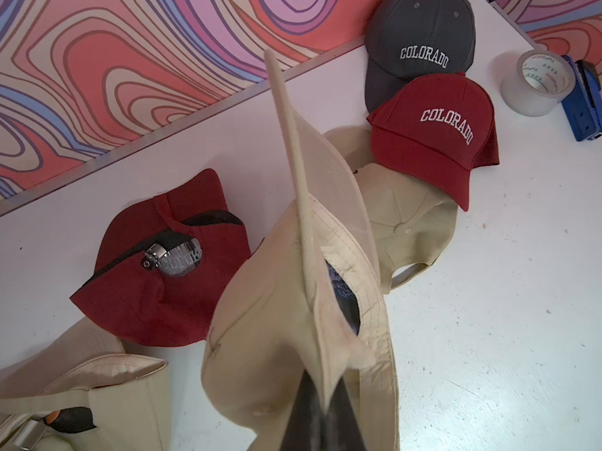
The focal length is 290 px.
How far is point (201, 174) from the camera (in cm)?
43.3
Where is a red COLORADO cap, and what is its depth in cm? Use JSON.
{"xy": [433, 139], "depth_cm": 40.3}
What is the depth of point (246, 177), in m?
0.470
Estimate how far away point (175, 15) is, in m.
0.395
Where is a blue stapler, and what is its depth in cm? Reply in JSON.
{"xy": [583, 97], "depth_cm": 49.5}
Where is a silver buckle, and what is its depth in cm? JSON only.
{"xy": [154, 252], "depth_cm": 37.4}
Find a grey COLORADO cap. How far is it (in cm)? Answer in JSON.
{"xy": [420, 38], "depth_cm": 46.2}
